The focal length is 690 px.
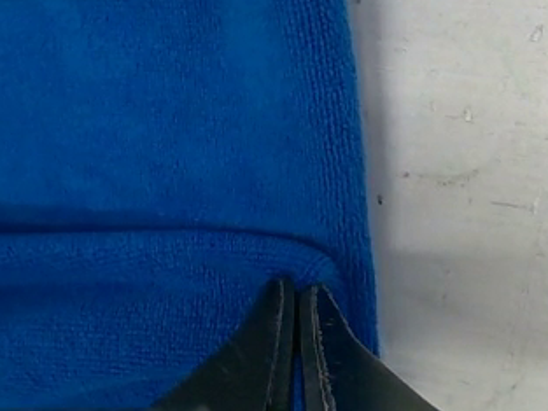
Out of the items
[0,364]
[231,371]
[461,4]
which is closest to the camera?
[231,371]

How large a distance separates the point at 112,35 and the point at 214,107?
27 mm

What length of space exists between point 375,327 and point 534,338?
0.118 feet

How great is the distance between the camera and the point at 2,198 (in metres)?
0.17

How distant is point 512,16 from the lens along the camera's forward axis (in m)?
0.13

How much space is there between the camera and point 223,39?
5.52 inches

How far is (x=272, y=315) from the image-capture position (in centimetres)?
11.9

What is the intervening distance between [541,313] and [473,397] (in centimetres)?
2.9

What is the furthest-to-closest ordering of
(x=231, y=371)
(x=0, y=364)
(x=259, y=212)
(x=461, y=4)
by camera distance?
(x=0, y=364) → (x=259, y=212) → (x=461, y=4) → (x=231, y=371)

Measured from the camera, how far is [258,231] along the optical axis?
0.15 meters

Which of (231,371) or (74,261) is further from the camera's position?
(74,261)

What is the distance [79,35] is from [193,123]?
31 mm

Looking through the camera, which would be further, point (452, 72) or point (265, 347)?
point (452, 72)

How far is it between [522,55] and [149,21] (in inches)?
2.96

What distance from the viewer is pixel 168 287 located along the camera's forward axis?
0.16 m

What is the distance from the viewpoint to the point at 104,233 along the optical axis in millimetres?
164

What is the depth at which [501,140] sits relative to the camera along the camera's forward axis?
137mm

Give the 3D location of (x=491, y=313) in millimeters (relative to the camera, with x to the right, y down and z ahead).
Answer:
(49, 25, 153)

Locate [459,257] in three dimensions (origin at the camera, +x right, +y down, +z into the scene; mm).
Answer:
(41, 12, 150)

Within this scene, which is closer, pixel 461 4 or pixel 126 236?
pixel 461 4

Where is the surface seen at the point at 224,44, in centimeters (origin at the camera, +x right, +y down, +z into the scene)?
(-1.0, -3.3, 14.1)

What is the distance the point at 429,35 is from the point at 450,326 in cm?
6.6

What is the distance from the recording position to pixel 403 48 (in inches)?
5.32
